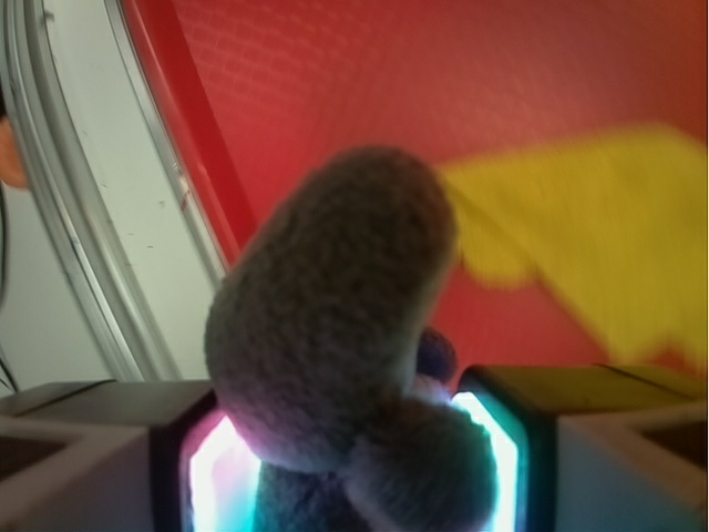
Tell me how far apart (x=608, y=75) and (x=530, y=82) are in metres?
0.037

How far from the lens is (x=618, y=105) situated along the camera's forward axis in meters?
0.159

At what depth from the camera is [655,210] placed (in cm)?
16.5

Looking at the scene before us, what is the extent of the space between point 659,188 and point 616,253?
0.036 m

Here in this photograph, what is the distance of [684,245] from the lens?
0.164 metres

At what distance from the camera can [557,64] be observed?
16.2 cm

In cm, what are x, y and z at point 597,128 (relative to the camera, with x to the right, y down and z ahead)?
(12.4, -6.8, 16.4)

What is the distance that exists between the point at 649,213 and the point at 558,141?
5.7cm

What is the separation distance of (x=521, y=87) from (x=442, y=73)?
3.8 centimetres

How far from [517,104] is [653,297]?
0.391 ft

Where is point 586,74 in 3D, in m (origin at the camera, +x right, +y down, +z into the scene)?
(0.117, -0.092, 0.160)

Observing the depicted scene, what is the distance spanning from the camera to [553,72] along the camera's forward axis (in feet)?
0.534

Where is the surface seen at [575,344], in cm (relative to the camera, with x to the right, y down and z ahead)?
(12.8, 3.9, 18.9)

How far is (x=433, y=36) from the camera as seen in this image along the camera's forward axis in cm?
17.1

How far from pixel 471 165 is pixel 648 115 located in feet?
0.281

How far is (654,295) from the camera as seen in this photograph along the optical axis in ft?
0.568

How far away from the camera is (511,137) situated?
0.569ft

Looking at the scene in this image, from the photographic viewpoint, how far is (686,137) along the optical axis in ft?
0.505
